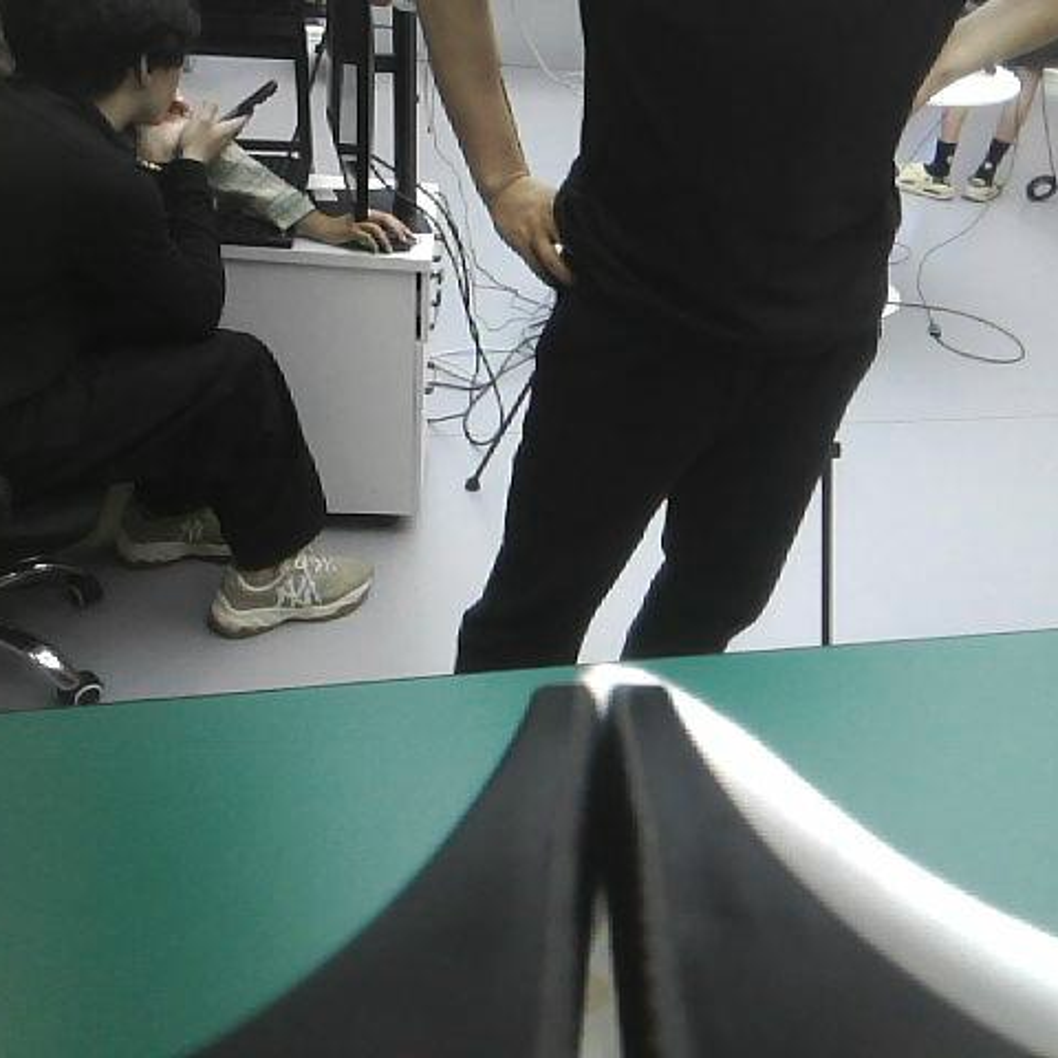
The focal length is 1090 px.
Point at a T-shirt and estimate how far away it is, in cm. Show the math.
Location: (728, 199)
Endpoints: (582, 146), (893, 180)
Span in pixels = √((893 − 582)² + (180 − 146)²) = 313 px
Physical span ≈ 31.2 cm
Depth = focal length × physical span / span in pixels = 1090 × 31.2 / 313 = 108.7 cm
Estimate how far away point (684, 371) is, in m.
1.172
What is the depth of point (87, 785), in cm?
68.7
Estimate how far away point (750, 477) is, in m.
1.348
